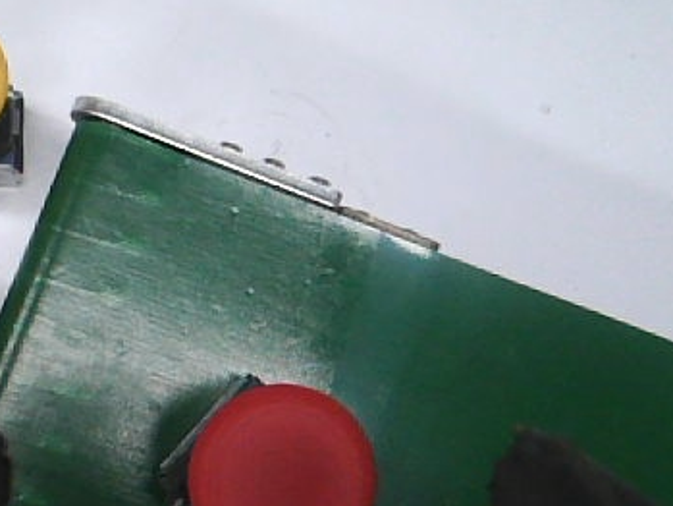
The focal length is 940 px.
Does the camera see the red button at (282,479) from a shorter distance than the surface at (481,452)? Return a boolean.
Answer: True
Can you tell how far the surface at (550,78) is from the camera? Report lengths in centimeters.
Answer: The surface at (550,78) sits about 37.6 cm away.
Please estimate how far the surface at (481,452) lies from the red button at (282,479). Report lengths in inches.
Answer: The distance is about 4.0 in.
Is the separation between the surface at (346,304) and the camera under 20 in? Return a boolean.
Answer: True
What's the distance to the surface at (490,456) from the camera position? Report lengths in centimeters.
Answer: Maybe 27.5 cm.
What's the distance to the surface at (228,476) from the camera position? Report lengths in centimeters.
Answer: Approximately 18.6 cm.
